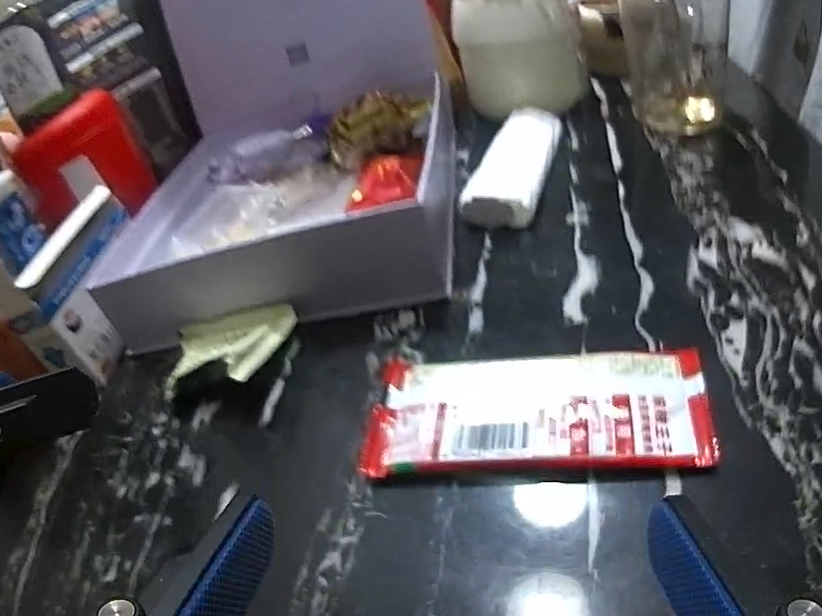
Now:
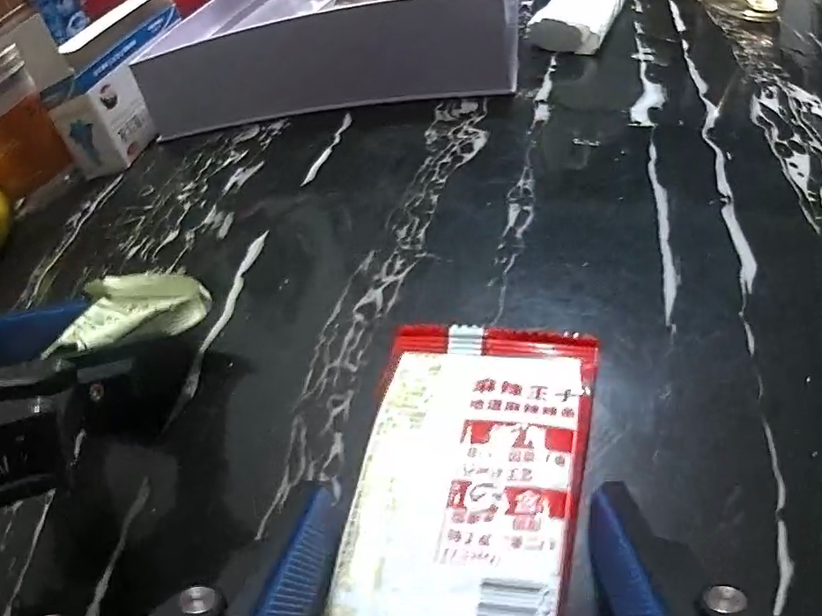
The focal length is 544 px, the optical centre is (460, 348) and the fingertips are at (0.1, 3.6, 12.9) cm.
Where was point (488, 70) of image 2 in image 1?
[420, 281]
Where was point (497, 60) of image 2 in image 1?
[428, 269]
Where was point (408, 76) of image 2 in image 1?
[346, 292]
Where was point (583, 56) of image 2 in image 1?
[518, 231]
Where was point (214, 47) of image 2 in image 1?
[163, 275]
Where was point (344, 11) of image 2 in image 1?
[276, 240]
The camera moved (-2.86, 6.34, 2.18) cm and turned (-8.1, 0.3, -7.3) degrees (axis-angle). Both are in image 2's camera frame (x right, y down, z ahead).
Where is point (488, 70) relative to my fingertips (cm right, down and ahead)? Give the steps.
In image 1: (420, 281)
Lens distortion: too large to triangulate
Depth by eye ≈ 24.8 cm
Right of the camera ≈ 1.4 cm
Down from the camera ≈ -14.0 cm
From the fingertips = (right, down, depth) − fingertips = (1.4, -14.0, 24.8) − (0.1, 3.6, 12.9) = (1.3, -17.6, 11.9) cm
If I closed now, would that point be between the fingertips? no
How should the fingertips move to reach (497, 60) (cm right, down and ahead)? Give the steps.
In image 1: (428, 269)
Lens distortion: too large to triangulate
Depth by eye ≈ 24.3 cm
Right of the camera ≈ 1.8 cm
Down from the camera ≈ -14.3 cm
From the fingertips = (right, down, depth) − fingertips = (1.8, -14.3, 24.3) − (0.1, 3.6, 12.9) = (1.7, -17.9, 11.4) cm
If I closed now, would that point be between the fingertips? no
